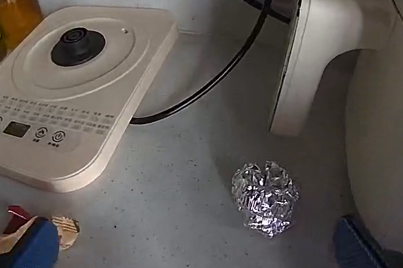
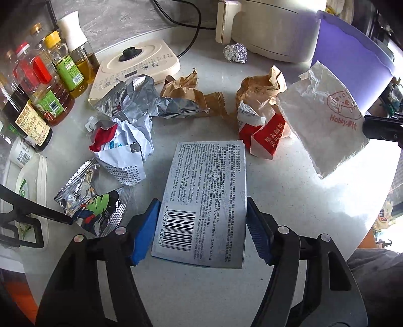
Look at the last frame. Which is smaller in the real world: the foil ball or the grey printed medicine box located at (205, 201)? the foil ball
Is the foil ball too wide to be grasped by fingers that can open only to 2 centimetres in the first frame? yes
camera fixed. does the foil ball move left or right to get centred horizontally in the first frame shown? left
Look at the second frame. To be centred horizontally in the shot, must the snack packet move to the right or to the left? right
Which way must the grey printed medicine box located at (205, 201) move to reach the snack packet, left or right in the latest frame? left
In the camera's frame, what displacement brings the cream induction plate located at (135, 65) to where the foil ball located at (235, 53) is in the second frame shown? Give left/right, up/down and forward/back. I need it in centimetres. right 18.5 centimetres / up 2.3 centimetres / forward 0.2 centimetres
